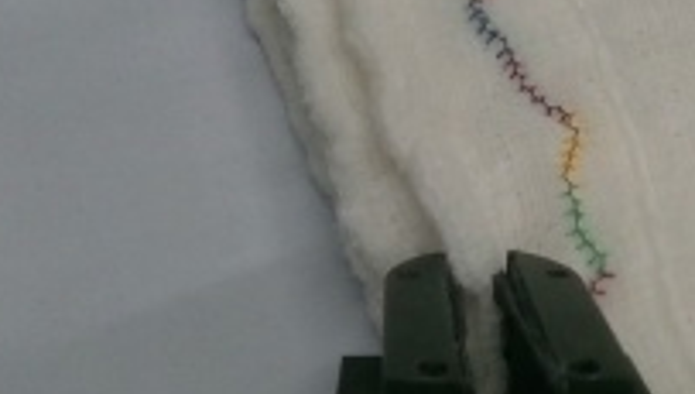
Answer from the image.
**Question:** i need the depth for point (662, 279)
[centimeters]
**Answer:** Around 10.3 cm.

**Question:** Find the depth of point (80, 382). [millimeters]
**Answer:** Around 112 mm.

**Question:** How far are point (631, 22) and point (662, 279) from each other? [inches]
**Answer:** Around 2.0 in.

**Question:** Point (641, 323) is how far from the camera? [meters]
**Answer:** Around 0.099 m.

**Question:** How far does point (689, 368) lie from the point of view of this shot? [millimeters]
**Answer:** Around 96 mm.

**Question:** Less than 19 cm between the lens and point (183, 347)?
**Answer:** Yep.

